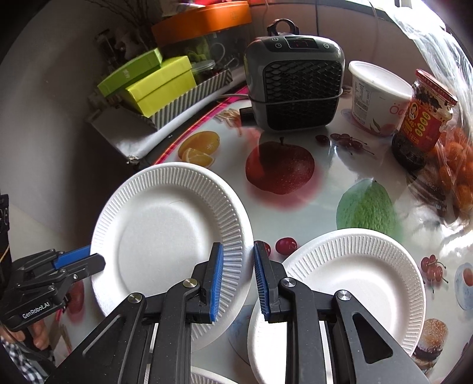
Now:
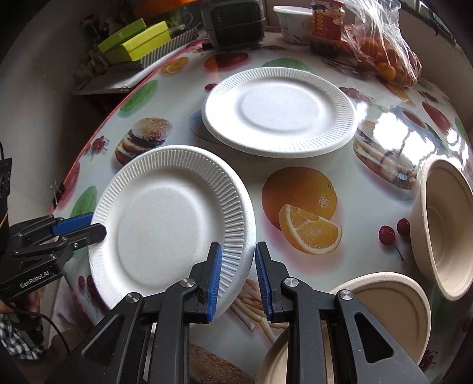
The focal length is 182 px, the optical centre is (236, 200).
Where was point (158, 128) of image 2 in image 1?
hidden
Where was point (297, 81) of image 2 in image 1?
[383, 265]
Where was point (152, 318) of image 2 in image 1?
on the gripper
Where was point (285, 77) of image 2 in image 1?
[371, 255]
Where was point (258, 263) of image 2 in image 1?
on the gripper
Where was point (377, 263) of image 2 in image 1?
out of view
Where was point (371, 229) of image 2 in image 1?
out of view
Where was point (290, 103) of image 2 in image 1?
hidden
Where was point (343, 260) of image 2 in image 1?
out of view
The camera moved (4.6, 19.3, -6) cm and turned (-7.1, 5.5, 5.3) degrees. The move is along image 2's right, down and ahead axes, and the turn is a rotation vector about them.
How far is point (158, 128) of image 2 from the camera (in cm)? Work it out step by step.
Match in image 1: hidden, so can't triangulate
Depth by eye ≈ 21.4 cm
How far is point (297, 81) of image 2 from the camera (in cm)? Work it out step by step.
Match in image 1: (383, 265)
Lens distortion: too large to triangulate
Depth by eye ≈ 19.8 cm
